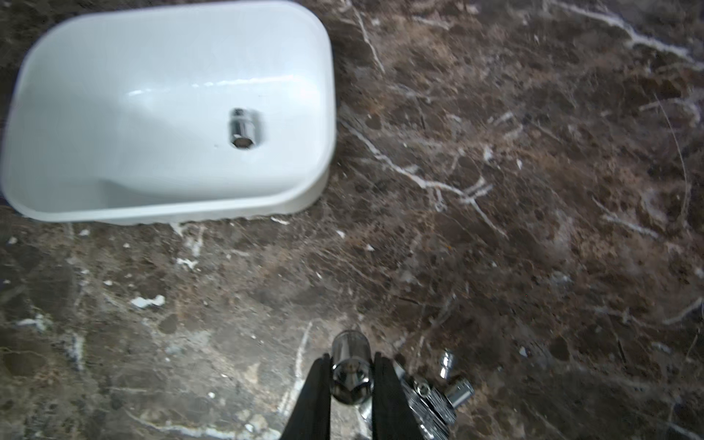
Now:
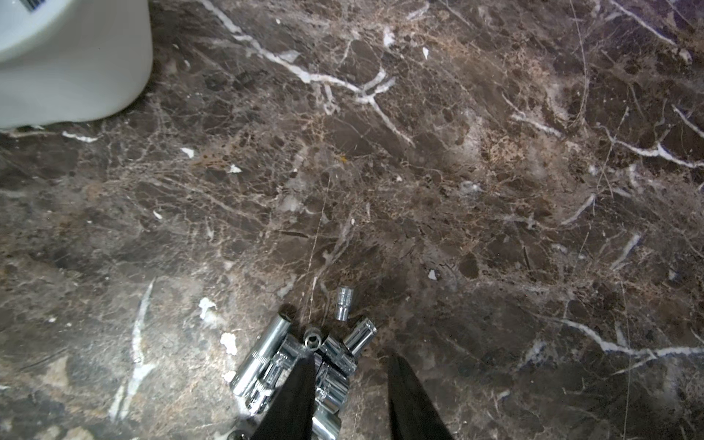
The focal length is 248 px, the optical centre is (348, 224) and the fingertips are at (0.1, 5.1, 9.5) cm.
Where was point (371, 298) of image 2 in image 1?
[467, 362]
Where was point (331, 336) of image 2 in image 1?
[435, 387]
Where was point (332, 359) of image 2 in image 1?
[435, 407]
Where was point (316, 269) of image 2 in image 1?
[423, 330]
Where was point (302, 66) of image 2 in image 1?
[420, 176]
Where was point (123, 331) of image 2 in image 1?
[291, 353]
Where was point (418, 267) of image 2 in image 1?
[510, 342]
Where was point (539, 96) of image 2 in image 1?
[632, 199]
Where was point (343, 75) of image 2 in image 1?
[451, 182]
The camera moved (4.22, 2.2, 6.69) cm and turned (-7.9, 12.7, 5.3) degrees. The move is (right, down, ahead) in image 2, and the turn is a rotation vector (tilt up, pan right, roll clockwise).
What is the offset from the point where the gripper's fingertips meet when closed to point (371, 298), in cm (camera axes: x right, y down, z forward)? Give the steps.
Same point in image 1: (467, 362)
Lens distortion: small
Corrected for the turn = (467, 362) rotated by (7.9, -12.7, -5.3) degrees = (409, 304)
Parallax in x = 409 - 371 = 38 px
Pixels from centre = 409 - 348 = 61 px
Depth = (focal length * move right - pixels from centre * move ahead) / parallax = (248 * 4.22 - 61 * 6.69) / 38 = (1046.56 - 408.09) / 38 = 638.47 / 38 = 16.8 cm
Right of the camera: about 1.6 cm
Down from the camera: about 4.6 cm
Offset = (right, down, depth) - fingertips = (1.6, 4.6, 16.8) - (0.1, 5.1, 9.5) = (1.5, -0.5, 7.3) cm
Would the fingertips close on that exact spot? no
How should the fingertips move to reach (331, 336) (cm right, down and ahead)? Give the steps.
Same point in image 1: (435, 387)
Lens distortion: small
Corrected for the turn = (435, 387) rotated by (7.9, -12.7, -5.3) degrees = (384, 330)
Parallax in x = 384 - 331 = 53 px
Pixels from centre = 384 - 348 = 36 px
Depth = (focal length * move right - pixels from centre * move ahead) / parallax = (248 * 4.22 - 36 * 6.69) / 53 = (1046.56 - 240.84) / 53 = 805.72 / 53 = 15.2 cm
Right of the camera: about -1.0 cm
Down from the camera: about 6.4 cm
Offset = (right, down, depth) - fingertips = (-1.0, 6.4, 15.2) - (0.1, 5.1, 9.5) = (-1.1, 1.3, 5.7) cm
Would the fingertips close on that exact spot? no
